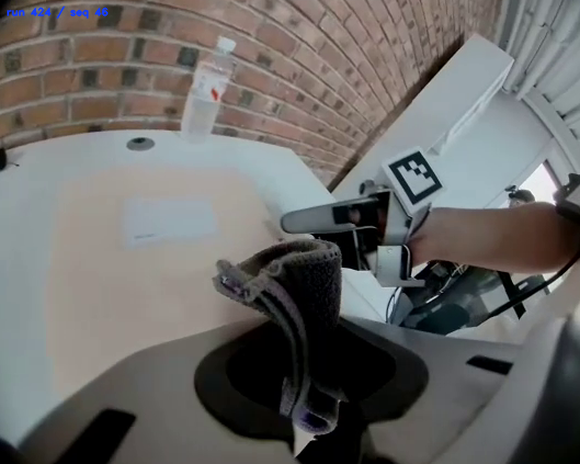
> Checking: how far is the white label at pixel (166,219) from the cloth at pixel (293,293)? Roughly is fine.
~23 cm
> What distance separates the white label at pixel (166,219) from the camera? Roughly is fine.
Close to 21 cm.
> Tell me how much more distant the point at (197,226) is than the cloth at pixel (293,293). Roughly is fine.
The point at (197,226) is 16 cm farther back.
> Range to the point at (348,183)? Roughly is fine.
Close to 99 cm.
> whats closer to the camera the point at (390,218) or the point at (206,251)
The point at (390,218) is the nearer one.
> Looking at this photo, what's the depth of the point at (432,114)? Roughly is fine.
Around 57 cm.
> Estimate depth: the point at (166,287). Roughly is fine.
The depth is 17 cm.
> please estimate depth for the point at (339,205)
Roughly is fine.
Somewhere near 17 cm.
